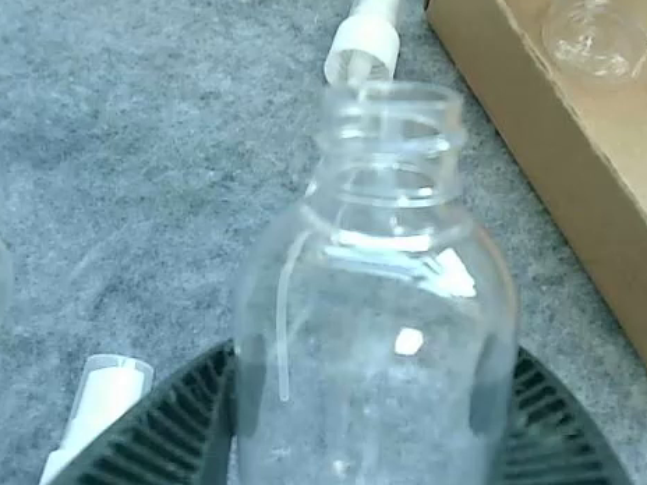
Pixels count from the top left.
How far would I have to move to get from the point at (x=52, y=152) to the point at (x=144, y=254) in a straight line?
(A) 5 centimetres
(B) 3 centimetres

(A) 5 centimetres

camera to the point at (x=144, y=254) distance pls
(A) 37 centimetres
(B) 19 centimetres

(B) 19 centimetres

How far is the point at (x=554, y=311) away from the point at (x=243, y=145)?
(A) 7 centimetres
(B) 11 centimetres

(B) 11 centimetres

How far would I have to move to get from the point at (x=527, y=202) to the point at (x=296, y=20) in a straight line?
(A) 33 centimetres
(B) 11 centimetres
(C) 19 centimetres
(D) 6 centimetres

(B) 11 centimetres

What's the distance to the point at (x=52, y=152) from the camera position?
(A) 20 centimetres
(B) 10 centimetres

(A) 20 centimetres

